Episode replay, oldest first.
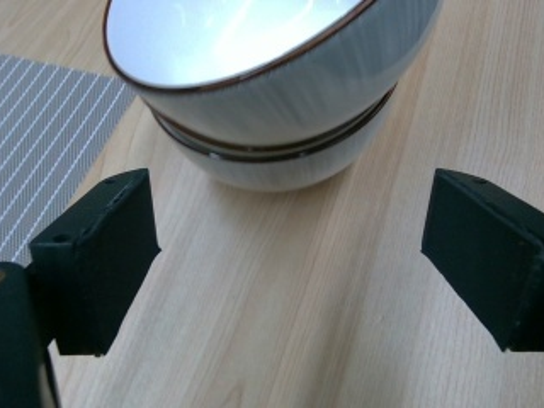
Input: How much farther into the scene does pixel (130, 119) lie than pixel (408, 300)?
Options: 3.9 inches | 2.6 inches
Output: 2.6 inches
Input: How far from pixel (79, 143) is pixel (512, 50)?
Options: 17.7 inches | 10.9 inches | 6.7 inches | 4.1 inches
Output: 10.9 inches
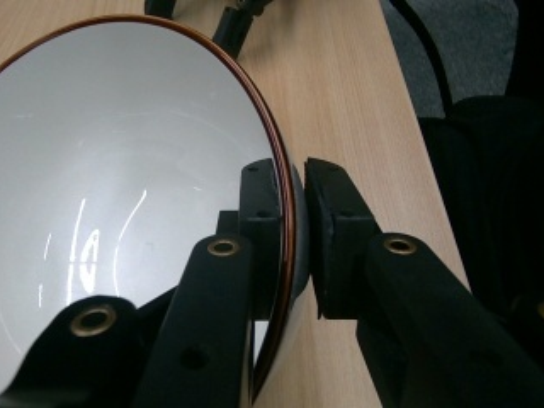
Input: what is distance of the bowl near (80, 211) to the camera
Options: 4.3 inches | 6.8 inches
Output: 6.8 inches
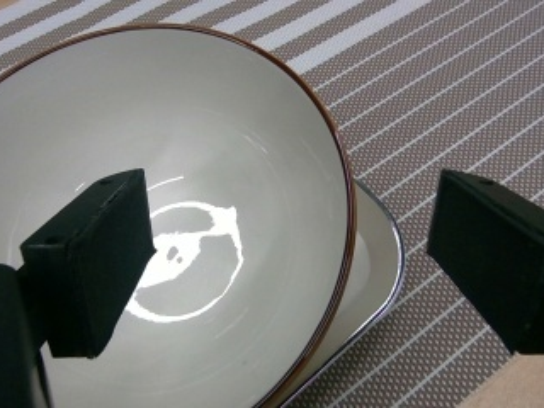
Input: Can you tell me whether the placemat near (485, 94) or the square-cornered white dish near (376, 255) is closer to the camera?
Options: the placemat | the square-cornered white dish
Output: the square-cornered white dish
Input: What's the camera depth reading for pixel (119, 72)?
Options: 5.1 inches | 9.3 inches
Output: 5.1 inches
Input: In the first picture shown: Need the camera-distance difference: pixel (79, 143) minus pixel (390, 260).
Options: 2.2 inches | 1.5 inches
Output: 2.2 inches
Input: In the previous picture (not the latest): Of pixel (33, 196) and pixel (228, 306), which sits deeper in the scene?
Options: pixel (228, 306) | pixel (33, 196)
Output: pixel (33, 196)
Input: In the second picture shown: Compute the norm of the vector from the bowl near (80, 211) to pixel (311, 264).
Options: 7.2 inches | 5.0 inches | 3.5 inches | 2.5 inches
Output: 5.0 inches
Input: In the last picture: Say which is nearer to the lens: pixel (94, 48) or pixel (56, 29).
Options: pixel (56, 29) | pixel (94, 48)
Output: pixel (94, 48)
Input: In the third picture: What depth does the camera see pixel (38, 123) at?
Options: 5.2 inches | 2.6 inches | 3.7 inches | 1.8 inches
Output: 5.2 inches
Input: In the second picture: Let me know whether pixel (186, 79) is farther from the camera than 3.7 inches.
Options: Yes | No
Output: Yes
